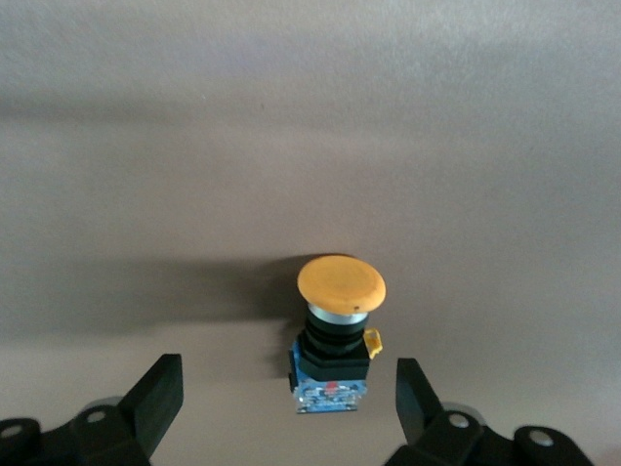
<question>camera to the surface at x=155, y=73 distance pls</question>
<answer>About 136 millimeters</answer>
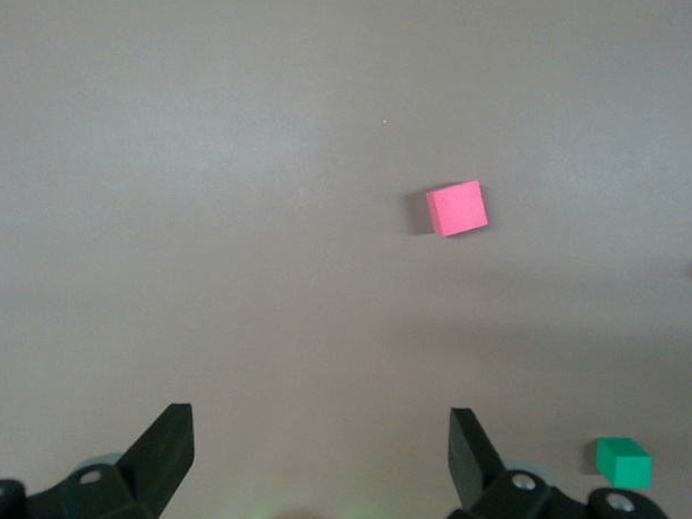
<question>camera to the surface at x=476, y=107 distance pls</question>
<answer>About 596 millimeters</answer>
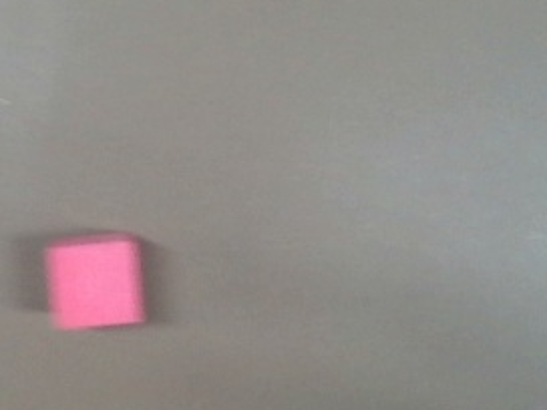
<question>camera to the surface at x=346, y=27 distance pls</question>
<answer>About 621 millimeters</answer>
